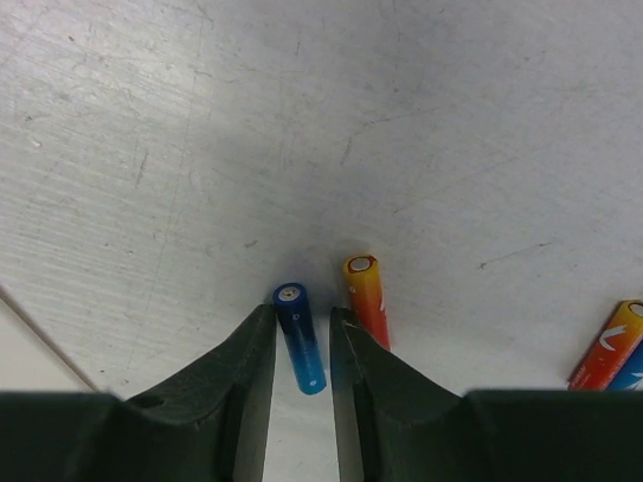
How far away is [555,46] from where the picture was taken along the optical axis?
0.108 m

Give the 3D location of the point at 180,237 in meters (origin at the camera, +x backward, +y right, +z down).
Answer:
(-0.132, -0.040, -0.001)

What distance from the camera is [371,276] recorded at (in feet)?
0.439

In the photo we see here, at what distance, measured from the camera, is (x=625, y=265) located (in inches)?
5.77

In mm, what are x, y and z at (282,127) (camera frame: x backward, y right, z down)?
(-115, -10, -28)

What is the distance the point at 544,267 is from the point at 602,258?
0.018 metres

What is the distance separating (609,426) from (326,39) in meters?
0.094

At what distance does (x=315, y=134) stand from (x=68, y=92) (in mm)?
59

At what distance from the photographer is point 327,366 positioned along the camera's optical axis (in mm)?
165

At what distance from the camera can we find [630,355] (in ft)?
0.515

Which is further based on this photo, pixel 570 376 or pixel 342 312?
pixel 570 376

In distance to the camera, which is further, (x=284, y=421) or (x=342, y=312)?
(x=284, y=421)

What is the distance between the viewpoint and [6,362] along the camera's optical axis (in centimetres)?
15.0

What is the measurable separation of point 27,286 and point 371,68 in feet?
0.386

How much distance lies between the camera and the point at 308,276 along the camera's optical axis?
0.142 meters

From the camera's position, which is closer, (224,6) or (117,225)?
(224,6)

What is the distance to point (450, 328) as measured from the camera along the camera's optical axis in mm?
158

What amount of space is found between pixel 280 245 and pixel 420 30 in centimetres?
6.6

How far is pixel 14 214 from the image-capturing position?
124 millimetres

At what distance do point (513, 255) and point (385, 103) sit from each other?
0.063m

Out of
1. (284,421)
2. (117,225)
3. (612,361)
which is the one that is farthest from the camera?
(284,421)

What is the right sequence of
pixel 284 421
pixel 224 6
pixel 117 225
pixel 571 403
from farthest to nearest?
pixel 284 421, pixel 117 225, pixel 224 6, pixel 571 403

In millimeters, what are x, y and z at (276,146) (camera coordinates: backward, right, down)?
(-118, -11, -24)
